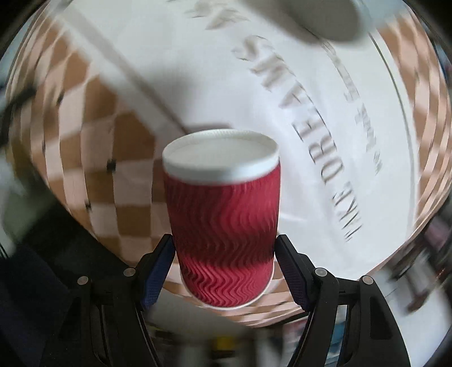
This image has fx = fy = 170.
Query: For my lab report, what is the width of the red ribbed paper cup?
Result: 0.065 m
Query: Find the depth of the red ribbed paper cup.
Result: 0.077 m
